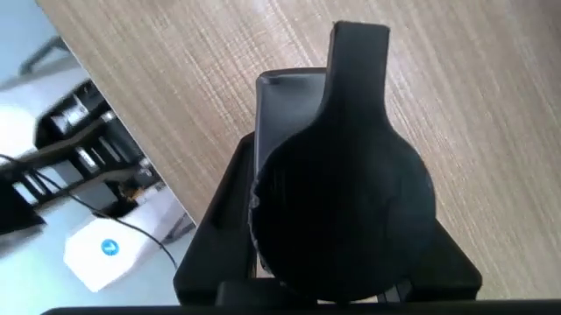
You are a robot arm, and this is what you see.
> Is the spot at [214, 177] set back farther from the camera than the spot at [161, 282]?
a: Yes
b: No
b
> Distance of the spot at [486, 125] from the lens?
a: 10 cm
b: 20 cm
b
> Estimate the real-world distance between the spot at [161, 282] and the spot at [486, 125].
a: 114 cm
b: 12 cm
c: 54 cm
d: 25 cm
a
> Report the point-to-point distance between the spot at [438, 59] and the spot at [479, 144].
a: 19 cm
b: 10 cm
c: 14 cm
d: 7 cm
d
